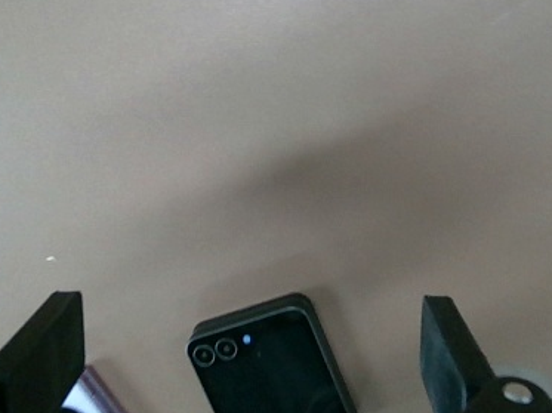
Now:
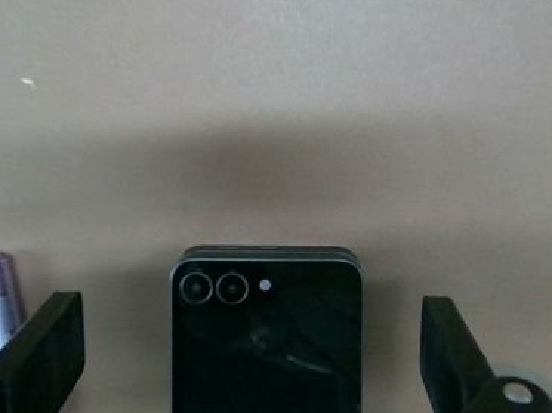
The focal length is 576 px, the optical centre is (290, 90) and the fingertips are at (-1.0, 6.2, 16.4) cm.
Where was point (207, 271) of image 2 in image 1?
[207, 342]
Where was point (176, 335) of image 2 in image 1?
[205, 387]
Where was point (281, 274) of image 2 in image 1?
[255, 329]
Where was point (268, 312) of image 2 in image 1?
[255, 355]
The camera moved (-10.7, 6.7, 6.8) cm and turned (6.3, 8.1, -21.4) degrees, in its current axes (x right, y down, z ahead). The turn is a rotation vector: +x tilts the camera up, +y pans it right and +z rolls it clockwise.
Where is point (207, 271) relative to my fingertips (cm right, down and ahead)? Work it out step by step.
Match in image 1: (207, 342)
Lens distortion: small
Without the rotation = (207, 342) rotated by (-6.3, -8.1, 21.4) degrees = (8, 364)
Shift in x = 8 - 207 = -199 px
Pixels from centre = 8 - 290 = -282 px
Depth = (focal length * move right - pixels from centre * move ahead) / shift = (576 * (-10.7) - (-282) * 6.8) / (-199) = (-6163.2 - (-1917.6)) / (-199) = -4245.6 / (-199) = 21.3 cm
Right of the camera = (x - centre x) * depth / focal length = (207 - 290) * 21.3 / 576 = -3.1 cm
Down from the camera = (y - centre y) * depth / focal length = (271 - 90) * 21.3 / 576 = 6.7 cm
Offset = (right, down, depth) - fingertips = (-3.1, 6.7, 21.3) - (-1.0, 6.2, 16.4) = (-2.1, 0.5, 4.9) cm
If I closed now, would that point be between the fingertips? no
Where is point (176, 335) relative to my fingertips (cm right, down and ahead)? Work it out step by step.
Match in image 1: (205, 387)
Lens distortion: small
Without the rotation = (205, 387) rotated by (-6.3, -8.1, 21.4) degrees = (-16, 413)
Shift in x = -16 - 176 = -192 px
Pixels from centre = -16 - 290 = -306 px
Depth = (focal length * move right - pixels from centre * move ahead) / shift = (576 * (-10.7) - (-306) * 6.8) / (-192) = (-6163.2 - (-2080.8)) / (-192) = -4082.4 / (-192) = 21.3 cm
Right of the camera = (x - centre x) * depth / focal length = (176 - 290) * 21.3 / 576 = -4.2 cm
Down from the camera = (y - centre y) * depth / focal length = (335 - 90) * 21.3 / 576 = 9.1 cm
Offset = (right, down, depth) - fingertips = (-4.2, 9.1, 21.3) - (-1.0, 6.2, 16.4) = (-3.2, 2.9, 4.9) cm
If I closed now, would that point be between the fingertips? no
